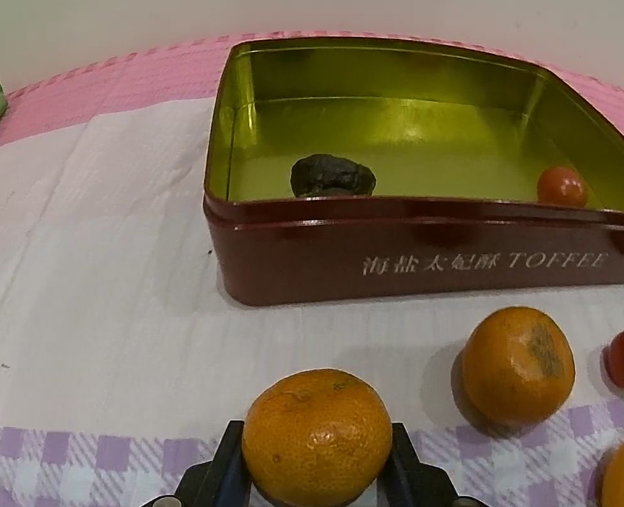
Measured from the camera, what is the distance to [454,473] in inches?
4.27

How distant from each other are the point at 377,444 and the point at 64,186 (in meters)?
0.234

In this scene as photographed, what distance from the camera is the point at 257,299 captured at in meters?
0.149

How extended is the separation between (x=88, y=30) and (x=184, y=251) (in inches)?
14.54

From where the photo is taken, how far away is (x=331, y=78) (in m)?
0.258

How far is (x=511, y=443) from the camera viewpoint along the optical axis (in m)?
0.114

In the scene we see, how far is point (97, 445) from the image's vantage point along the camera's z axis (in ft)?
0.366

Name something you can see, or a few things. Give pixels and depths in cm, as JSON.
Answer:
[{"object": "red toffee tin", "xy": [440, 275], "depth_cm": 14.8}, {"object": "blemished tangerine", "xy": [517, 374], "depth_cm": 10.3}, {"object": "small tomato", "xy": [560, 185], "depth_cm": 17.8}]

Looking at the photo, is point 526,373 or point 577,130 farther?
point 577,130

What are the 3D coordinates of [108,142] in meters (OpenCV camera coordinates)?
(-0.141, -0.084, 0.243)

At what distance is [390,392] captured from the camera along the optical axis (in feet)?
0.423

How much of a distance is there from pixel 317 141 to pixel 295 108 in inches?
1.84

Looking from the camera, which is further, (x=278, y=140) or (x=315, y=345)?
(x=278, y=140)

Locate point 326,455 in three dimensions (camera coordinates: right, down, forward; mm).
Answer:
(3, 48, 84)

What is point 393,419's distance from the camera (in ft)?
0.399

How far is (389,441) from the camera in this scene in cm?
9.4

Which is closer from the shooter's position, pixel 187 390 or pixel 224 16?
pixel 187 390

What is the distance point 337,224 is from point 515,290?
0.094 metres
